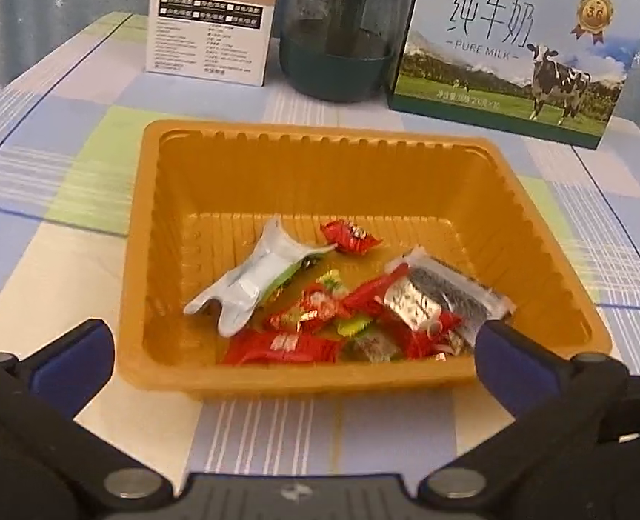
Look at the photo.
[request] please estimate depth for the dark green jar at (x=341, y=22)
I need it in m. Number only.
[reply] 0.522
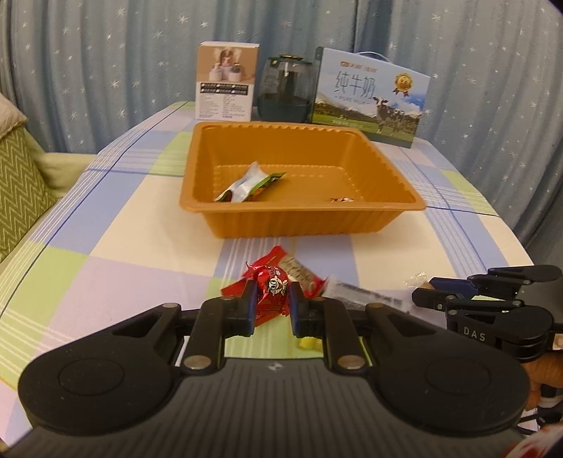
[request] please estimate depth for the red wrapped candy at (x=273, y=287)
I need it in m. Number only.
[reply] 0.144
